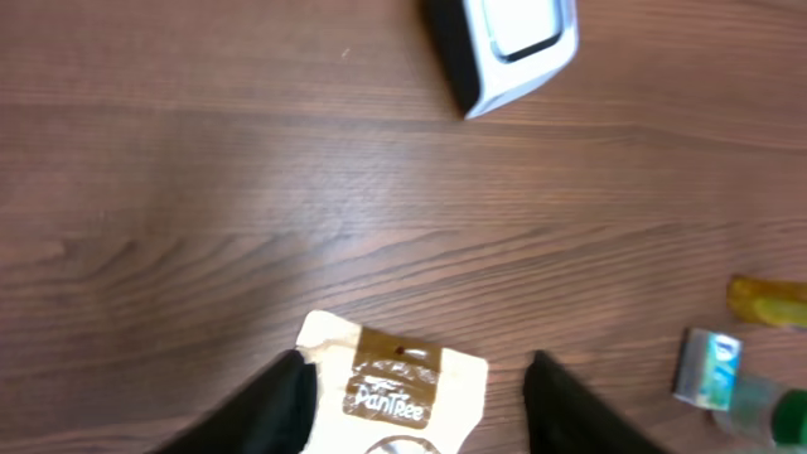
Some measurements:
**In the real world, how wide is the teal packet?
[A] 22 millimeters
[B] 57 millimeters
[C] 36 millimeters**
[B] 57 millimeters

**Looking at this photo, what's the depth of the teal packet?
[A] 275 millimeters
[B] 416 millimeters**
[B] 416 millimeters

